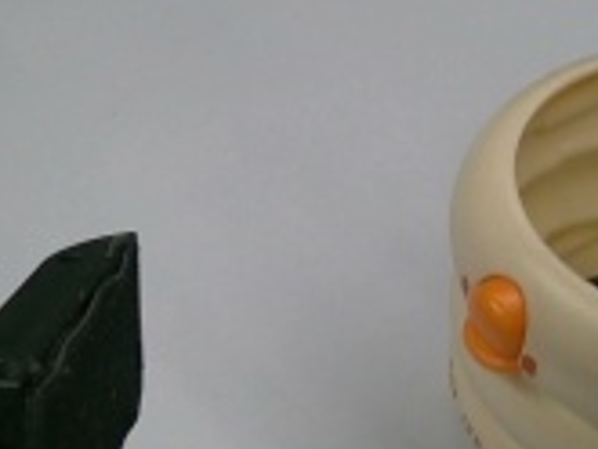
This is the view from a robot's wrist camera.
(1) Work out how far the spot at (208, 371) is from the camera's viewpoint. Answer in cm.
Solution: It's 26.6 cm away.
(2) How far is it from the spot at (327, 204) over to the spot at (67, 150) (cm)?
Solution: My estimate is 12.5 cm.
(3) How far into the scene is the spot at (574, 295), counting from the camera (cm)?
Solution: Somewhere near 14.9 cm.
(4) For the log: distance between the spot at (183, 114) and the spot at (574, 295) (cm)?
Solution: Straight line: 23.7 cm.
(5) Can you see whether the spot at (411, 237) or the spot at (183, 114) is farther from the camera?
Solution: The spot at (183, 114), by depth.
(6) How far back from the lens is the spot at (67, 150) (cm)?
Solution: Around 35.0 cm.
